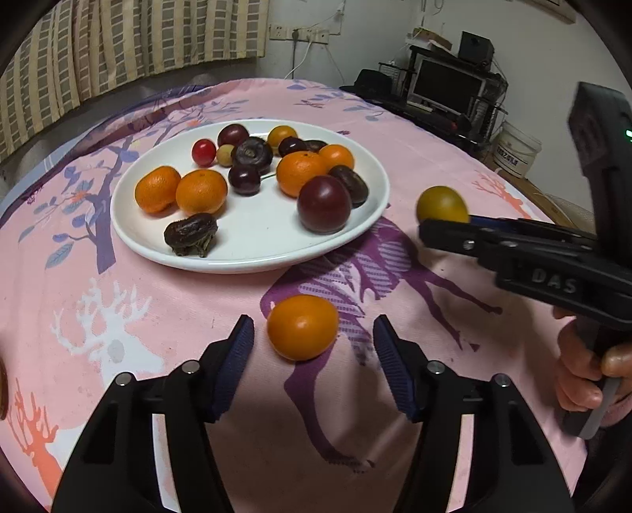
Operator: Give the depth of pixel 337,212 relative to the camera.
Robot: approx. 16 centimetres
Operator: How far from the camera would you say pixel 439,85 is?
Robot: approx. 101 centimetres
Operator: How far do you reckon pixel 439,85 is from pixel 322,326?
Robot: approx. 157 centimetres
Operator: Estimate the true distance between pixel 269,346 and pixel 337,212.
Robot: approx. 10 centimetres
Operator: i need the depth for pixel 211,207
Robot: approx. 17 centimetres
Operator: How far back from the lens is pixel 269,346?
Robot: approx. 13 centimetres
